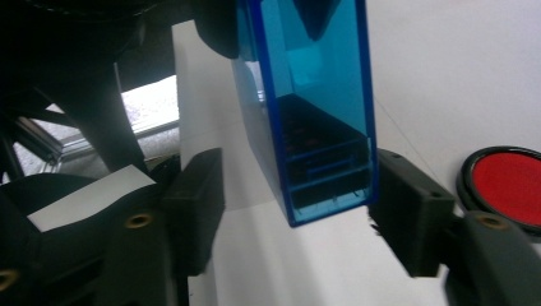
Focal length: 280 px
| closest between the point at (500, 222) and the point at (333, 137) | point at (500, 222) |
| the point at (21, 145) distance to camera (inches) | 46.4 |
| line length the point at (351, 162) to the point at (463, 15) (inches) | 13.7 |
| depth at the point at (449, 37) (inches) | 12.0 |
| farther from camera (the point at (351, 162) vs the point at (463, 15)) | point at (463, 15) |
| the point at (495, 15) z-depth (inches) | 12.3 |
